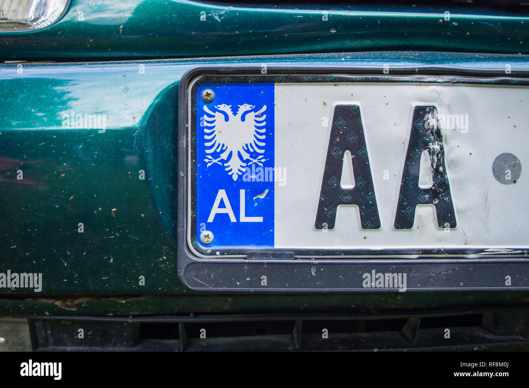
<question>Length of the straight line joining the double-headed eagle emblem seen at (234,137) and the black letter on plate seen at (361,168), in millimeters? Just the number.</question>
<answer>79</answer>
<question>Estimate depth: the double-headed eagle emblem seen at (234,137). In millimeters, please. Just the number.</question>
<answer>346</answer>
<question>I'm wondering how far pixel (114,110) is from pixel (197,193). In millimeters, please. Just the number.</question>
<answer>73</answer>
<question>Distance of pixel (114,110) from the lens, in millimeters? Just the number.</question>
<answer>352</answer>
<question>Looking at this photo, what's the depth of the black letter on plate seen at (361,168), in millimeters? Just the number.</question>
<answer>346</answer>
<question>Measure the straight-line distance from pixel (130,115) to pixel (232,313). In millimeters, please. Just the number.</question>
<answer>152</answer>
